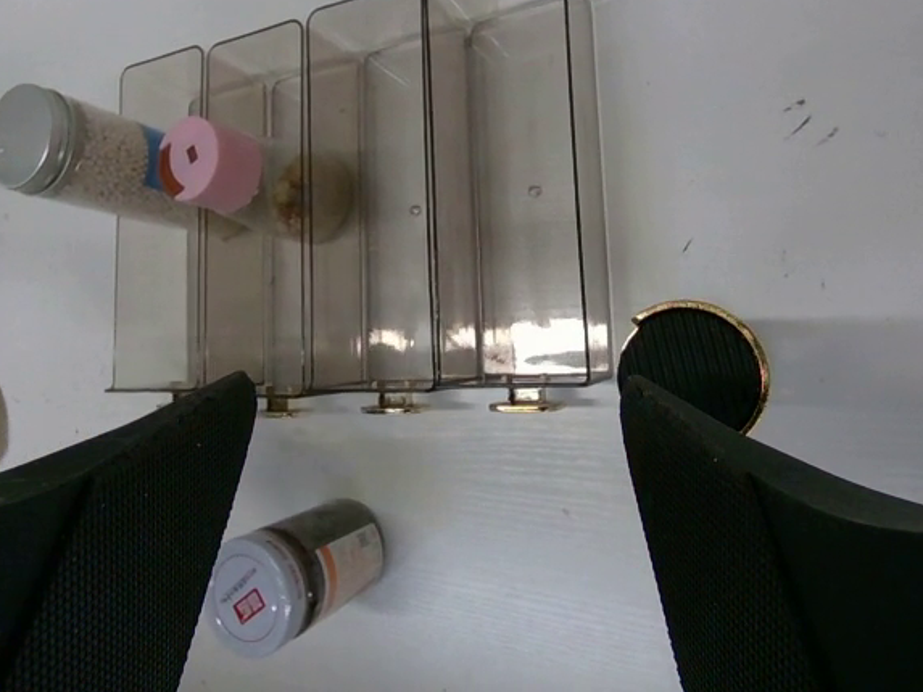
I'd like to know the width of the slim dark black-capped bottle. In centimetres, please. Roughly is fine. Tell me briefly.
The true width of the slim dark black-capped bottle is 6 centimetres.
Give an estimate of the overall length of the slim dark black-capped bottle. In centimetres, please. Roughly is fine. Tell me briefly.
The real-world length of the slim dark black-capped bottle comes to approximately 11 centimetres.
